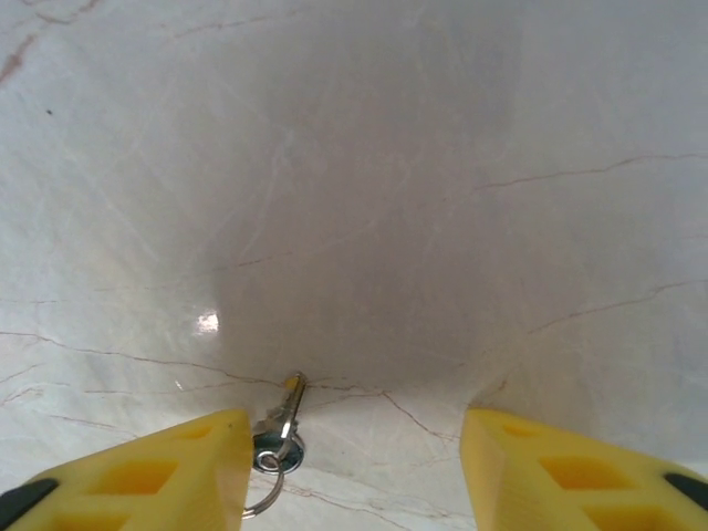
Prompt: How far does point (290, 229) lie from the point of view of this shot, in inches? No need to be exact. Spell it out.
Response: three inches

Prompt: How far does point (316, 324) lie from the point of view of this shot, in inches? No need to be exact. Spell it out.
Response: three inches

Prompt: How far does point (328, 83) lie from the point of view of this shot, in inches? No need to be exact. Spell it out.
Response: three inches

